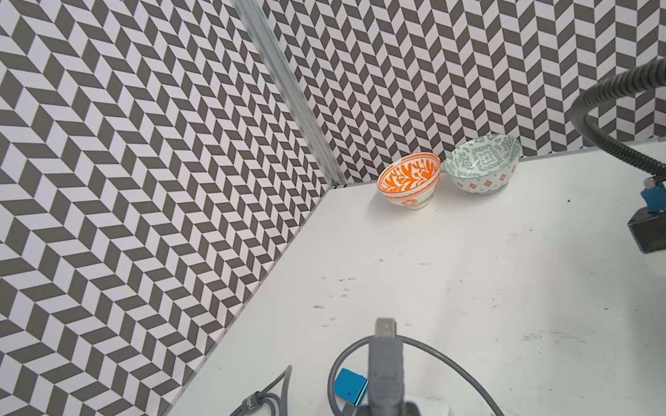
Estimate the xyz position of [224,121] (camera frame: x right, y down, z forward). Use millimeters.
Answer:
(-180, -138, 625)

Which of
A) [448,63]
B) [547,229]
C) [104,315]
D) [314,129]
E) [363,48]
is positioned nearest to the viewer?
[547,229]

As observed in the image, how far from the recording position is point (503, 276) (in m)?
0.40

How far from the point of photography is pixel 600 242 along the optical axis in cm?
36.9

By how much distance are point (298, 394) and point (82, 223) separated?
0.33 metres

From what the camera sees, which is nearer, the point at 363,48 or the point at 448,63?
the point at 448,63

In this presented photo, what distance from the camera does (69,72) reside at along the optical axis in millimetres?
468

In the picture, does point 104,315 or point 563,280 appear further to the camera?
point 104,315

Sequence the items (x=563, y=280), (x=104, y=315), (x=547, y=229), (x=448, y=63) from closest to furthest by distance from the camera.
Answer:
(x=563, y=280) → (x=547, y=229) → (x=104, y=315) → (x=448, y=63)

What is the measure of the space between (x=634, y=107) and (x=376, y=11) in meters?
0.42

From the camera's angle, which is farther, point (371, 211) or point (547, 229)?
point (371, 211)

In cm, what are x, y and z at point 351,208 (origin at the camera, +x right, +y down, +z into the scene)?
(4.2, 0.3, 67.7)

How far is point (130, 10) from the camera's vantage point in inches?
20.64

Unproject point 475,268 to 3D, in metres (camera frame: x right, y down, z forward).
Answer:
(0.185, 0.073, 0.427)

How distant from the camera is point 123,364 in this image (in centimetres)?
48.3

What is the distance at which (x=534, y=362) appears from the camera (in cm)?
31.2

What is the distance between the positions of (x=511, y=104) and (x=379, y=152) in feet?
0.90

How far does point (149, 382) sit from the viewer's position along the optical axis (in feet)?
1.66

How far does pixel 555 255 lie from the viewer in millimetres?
386

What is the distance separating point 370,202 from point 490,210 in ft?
0.76

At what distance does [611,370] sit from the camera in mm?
275

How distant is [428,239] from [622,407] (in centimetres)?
29.2

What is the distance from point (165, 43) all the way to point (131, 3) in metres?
0.06
